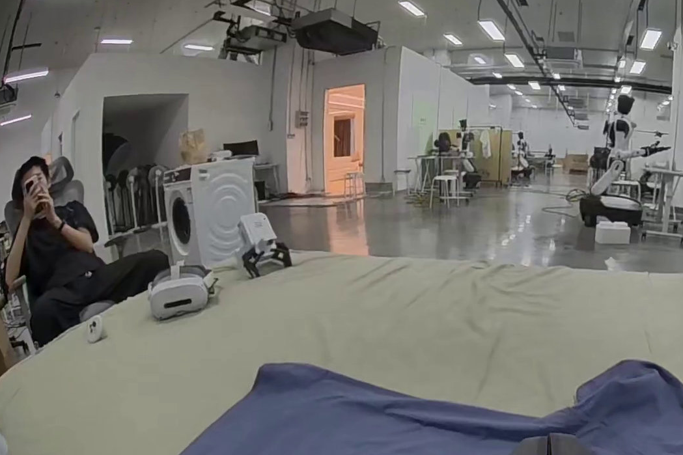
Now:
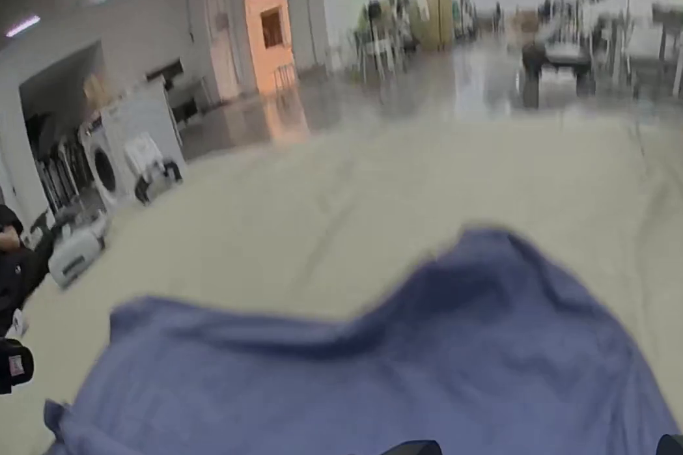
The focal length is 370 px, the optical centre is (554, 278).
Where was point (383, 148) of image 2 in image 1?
[506, 284]
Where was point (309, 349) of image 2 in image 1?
[513, 434]
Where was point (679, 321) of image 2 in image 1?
out of view
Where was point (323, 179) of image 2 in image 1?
[461, 302]
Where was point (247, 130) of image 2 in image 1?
[309, 227]
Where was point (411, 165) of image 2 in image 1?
[539, 304]
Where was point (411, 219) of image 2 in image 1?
[560, 348]
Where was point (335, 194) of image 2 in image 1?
[480, 318]
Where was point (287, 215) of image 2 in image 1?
[439, 326]
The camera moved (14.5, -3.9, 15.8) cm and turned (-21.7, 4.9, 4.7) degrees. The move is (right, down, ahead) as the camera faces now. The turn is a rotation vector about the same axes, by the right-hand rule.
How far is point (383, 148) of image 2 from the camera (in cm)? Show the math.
Match in image 1: (506, 284)
Lens distortion: too large to triangulate
Estimated depth ≈ 67.8 cm
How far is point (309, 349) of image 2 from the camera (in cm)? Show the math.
Match in image 1: (513, 434)
Lens distortion: too large to triangulate
Estimated depth ≈ 28.4 cm
